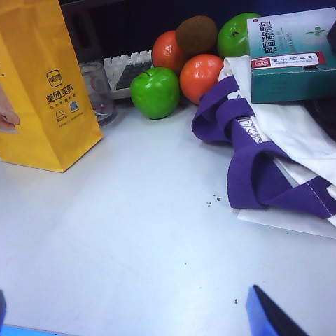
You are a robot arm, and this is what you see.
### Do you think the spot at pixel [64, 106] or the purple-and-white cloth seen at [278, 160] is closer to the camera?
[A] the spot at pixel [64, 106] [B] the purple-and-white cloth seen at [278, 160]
B

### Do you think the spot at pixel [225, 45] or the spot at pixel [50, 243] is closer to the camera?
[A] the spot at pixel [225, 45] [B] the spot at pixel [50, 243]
B

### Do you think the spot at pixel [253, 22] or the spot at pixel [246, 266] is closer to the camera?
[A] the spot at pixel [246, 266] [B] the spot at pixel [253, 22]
A

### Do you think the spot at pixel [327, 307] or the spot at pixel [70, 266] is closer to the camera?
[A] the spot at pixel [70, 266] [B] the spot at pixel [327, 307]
B

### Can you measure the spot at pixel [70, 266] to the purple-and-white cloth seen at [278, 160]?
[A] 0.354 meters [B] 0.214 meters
B

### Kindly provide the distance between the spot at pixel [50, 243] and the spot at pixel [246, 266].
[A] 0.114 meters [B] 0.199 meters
B

